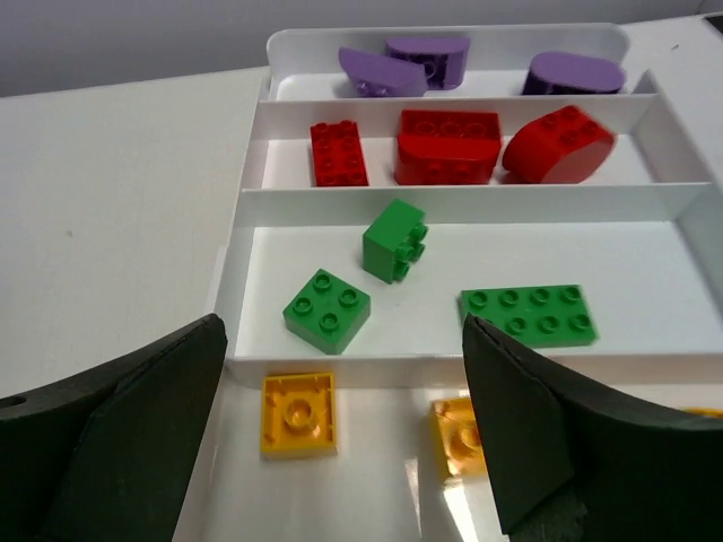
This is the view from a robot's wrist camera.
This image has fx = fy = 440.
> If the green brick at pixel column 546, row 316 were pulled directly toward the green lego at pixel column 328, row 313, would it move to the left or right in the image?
left
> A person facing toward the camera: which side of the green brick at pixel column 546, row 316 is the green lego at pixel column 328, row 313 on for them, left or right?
right
